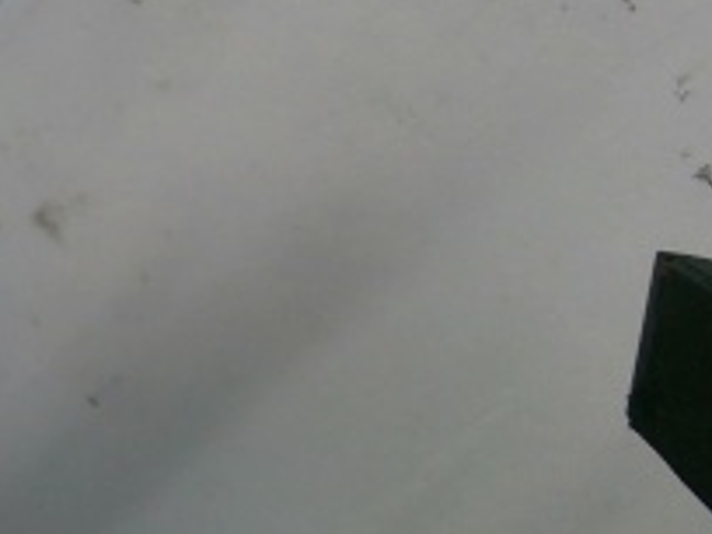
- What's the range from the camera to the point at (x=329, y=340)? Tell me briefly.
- 0.176 m.
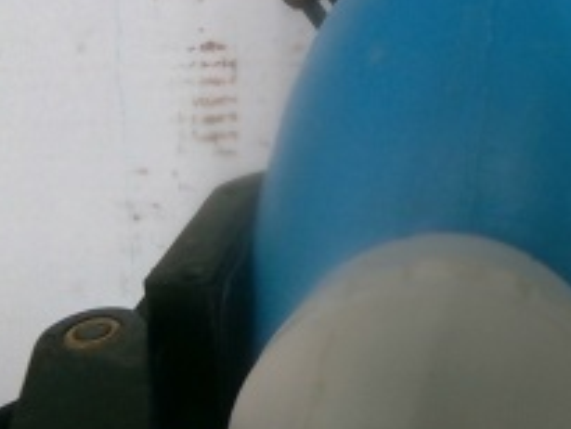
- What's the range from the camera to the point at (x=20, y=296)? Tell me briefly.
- 0.460 m.
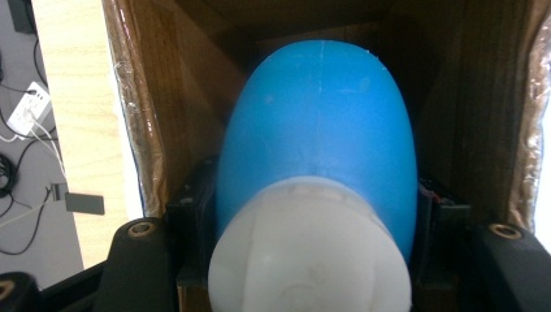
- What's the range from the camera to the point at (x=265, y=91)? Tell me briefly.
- 0.083 m.
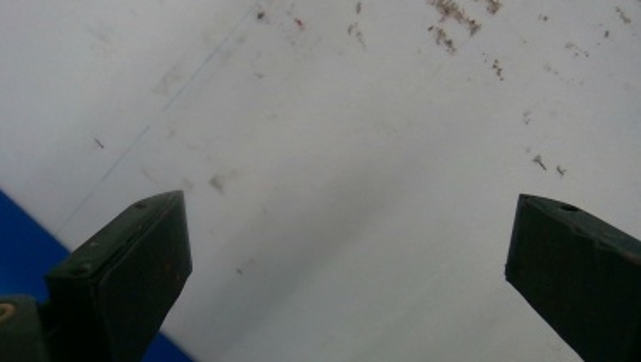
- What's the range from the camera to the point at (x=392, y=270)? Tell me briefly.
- 0.177 m.
